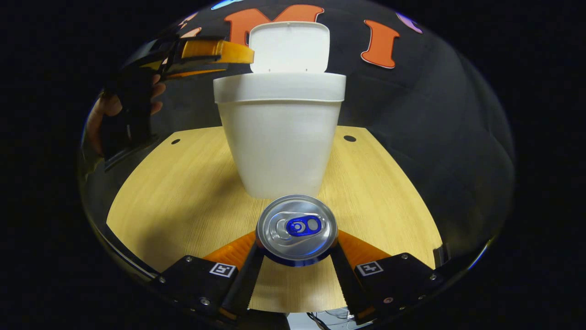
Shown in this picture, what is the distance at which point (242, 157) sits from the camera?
8.83 inches

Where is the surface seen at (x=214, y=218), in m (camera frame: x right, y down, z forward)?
(-0.159, 0.112, 0.248)

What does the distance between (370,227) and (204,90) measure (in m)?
0.743

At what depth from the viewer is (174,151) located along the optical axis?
1.482ft

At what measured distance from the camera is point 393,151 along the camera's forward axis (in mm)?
589

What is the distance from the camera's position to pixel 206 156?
0.417 m

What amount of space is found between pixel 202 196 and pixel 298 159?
24.6cm

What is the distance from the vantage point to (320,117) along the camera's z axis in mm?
174

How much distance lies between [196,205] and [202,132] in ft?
1.496

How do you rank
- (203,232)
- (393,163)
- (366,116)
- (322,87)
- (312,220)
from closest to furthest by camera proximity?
(312,220)
(322,87)
(203,232)
(393,163)
(366,116)

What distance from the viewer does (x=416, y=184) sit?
0.537 metres

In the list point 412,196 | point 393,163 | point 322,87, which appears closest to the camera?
point 322,87

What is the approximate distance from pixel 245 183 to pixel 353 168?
277 millimetres

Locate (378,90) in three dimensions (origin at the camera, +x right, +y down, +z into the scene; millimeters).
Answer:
(336, -354, 436)

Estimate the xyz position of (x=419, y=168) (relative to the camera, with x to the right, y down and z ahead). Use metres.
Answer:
(0.596, -0.002, 0.513)

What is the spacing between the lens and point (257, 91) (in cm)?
14.4

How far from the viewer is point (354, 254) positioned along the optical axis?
3.33 inches

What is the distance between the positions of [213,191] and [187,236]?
13.5 cm

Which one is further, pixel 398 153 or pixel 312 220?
pixel 398 153

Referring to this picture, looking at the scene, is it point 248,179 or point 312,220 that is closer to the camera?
point 312,220

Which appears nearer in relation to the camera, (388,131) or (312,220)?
(312,220)

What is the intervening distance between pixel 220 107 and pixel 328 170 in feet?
0.973

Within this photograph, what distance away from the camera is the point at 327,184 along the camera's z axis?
0.333 m
